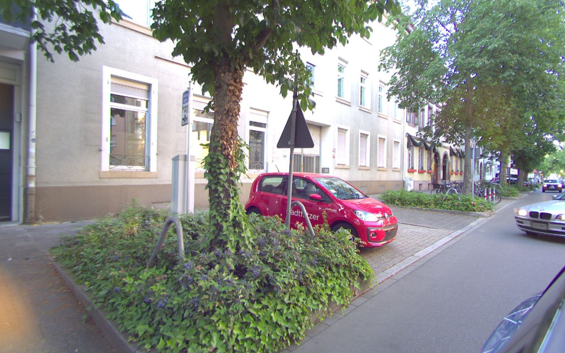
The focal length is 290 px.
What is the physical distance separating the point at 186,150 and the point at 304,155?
24.1m

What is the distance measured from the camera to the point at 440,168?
3024 cm

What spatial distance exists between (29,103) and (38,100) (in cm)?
17

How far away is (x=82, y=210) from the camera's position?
7159mm

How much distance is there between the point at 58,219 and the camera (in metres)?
6.81

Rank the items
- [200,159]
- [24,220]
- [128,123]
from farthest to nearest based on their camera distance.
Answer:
[128,123] → [200,159] → [24,220]

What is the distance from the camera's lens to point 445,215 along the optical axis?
1071 centimetres

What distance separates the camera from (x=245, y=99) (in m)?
3.32

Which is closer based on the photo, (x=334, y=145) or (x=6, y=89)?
(x=6, y=89)

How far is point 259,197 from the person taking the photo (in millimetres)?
7030

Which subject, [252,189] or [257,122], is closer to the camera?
[252,189]

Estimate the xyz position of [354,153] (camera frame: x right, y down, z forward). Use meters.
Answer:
(4.16, -1.29, 16.91)

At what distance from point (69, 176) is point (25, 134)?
1209 mm

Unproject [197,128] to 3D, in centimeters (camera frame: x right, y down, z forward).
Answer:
(-495, -268, 1705)

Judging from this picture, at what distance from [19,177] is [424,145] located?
26748 mm

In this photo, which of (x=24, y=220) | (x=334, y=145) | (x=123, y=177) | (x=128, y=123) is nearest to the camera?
(x=24, y=220)

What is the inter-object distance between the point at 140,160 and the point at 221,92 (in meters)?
6.24

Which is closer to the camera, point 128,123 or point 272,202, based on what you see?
point 272,202

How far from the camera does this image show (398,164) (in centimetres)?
2196

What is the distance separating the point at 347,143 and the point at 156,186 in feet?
36.3

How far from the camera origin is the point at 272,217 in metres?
6.69

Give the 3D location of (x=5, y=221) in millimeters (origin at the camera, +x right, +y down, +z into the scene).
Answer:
(-6206, 979, 6492)

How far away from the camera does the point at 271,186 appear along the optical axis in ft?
23.1
